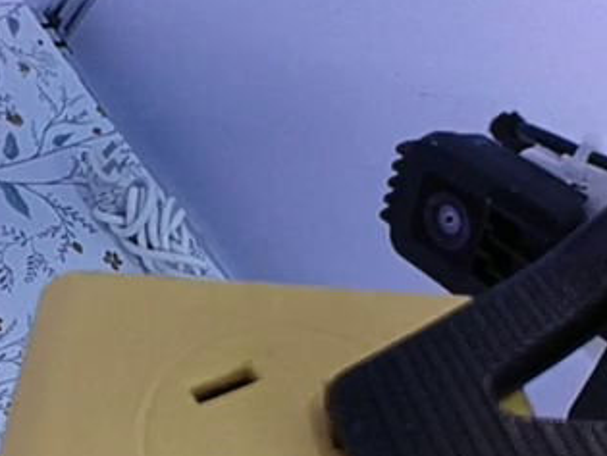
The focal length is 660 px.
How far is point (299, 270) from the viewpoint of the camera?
0.622m

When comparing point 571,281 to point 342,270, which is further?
point 342,270

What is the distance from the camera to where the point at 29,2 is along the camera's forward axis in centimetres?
63.6

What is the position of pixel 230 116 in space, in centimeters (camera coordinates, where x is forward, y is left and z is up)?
(62.4, 6.9, 10.8)

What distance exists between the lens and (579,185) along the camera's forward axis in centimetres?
14.4

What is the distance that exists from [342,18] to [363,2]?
0.023 m

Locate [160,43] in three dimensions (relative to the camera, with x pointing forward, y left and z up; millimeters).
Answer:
(642, 143, 190)

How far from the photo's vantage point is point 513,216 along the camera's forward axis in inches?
5.64

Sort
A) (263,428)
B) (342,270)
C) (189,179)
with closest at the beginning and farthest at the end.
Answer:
(263,428), (342,270), (189,179)

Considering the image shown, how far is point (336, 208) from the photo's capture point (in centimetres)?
59.0

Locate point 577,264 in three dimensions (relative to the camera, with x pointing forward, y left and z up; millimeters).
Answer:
(74, -33, -4)

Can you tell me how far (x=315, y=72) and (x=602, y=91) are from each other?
0.246 metres

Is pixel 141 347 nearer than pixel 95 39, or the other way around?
pixel 141 347

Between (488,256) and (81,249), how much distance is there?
1.284 ft

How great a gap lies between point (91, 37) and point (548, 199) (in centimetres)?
65.1

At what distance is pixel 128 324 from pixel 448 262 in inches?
4.11

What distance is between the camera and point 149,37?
25.55 inches

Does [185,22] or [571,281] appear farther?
[185,22]

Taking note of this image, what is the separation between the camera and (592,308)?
0.231 ft

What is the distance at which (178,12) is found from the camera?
2.054ft

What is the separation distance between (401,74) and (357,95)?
0.045 m

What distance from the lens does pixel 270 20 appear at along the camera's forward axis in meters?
0.583

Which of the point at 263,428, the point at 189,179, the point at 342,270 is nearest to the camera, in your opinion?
the point at 263,428
